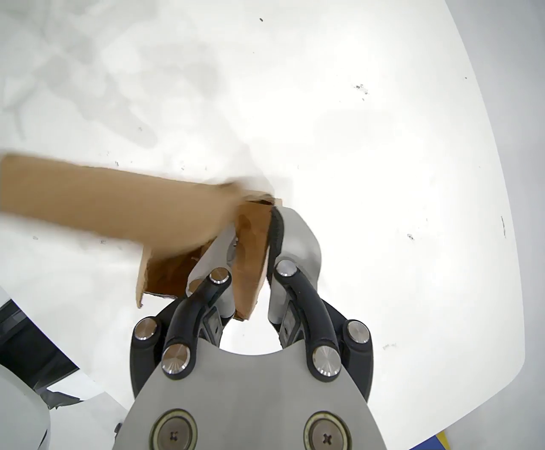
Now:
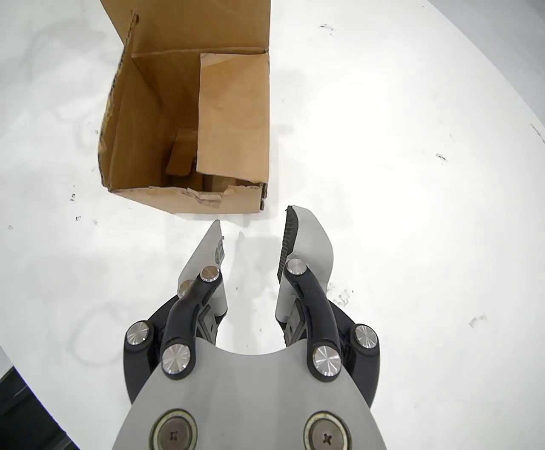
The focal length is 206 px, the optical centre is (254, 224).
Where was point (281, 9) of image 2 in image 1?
[324, 53]
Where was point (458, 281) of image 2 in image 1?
[388, 320]
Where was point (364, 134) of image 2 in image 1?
[360, 208]
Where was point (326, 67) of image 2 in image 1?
[348, 136]
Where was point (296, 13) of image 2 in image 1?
[338, 62]
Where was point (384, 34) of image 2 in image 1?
[415, 108]
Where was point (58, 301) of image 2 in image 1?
[91, 301]
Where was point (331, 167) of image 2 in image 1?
[325, 231]
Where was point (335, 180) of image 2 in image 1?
[324, 242]
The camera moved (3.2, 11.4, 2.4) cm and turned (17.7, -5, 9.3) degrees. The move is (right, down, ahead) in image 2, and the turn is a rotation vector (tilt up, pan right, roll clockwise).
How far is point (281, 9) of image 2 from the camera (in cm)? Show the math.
Same point in image 1: (324, 53)
Lens distortion: too large to triangulate
Estimated depth ~ 19.5 cm
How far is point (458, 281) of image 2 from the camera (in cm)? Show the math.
Same point in image 1: (388, 320)
Lens distortion: too large to triangulate
Estimated depth ~ 17.5 cm
